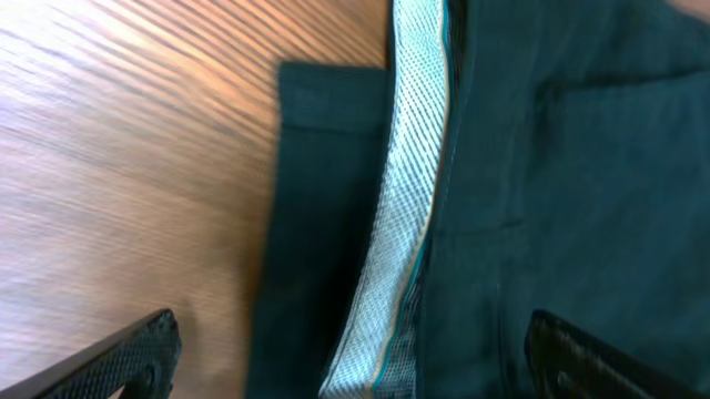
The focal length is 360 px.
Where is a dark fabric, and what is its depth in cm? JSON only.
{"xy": [334, 98], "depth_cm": 12.0}
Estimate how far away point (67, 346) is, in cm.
9.7
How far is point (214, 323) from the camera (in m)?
0.113
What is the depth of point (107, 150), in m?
0.095
